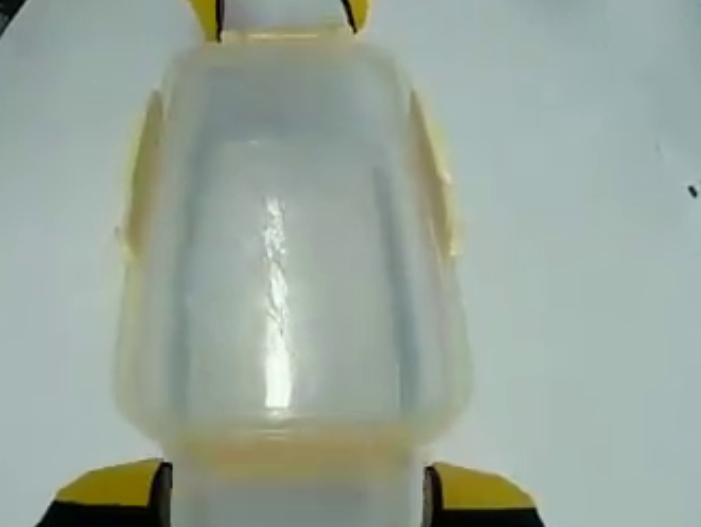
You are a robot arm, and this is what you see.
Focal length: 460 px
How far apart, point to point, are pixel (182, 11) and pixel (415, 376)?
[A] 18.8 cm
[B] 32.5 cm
[B] 32.5 cm
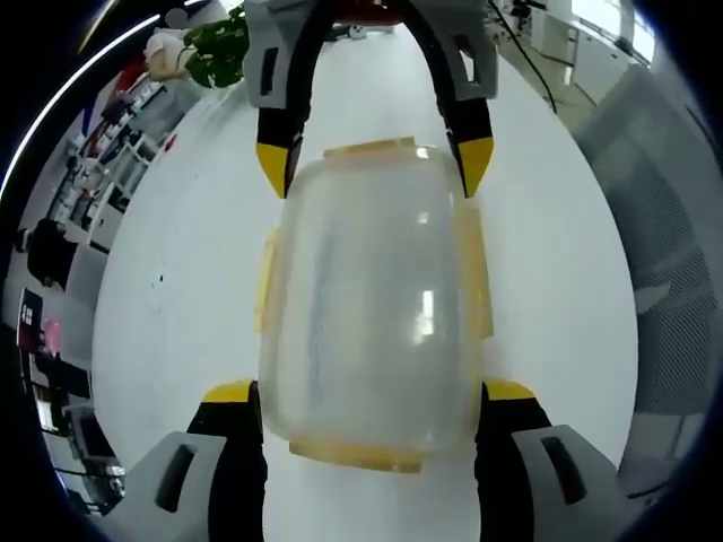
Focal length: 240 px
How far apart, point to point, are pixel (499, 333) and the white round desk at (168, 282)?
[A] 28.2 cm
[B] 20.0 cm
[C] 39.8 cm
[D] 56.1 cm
[C] 39.8 cm
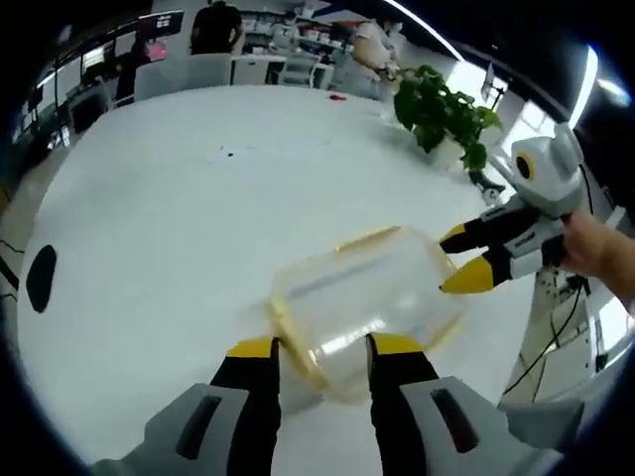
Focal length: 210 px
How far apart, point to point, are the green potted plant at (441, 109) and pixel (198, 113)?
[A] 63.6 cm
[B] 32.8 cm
[A] 63.6 cm
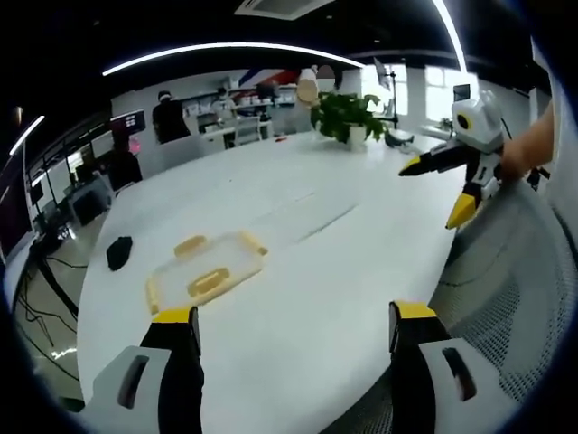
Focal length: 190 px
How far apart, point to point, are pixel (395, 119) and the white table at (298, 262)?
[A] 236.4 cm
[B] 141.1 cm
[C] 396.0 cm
[A] 236.4 cm
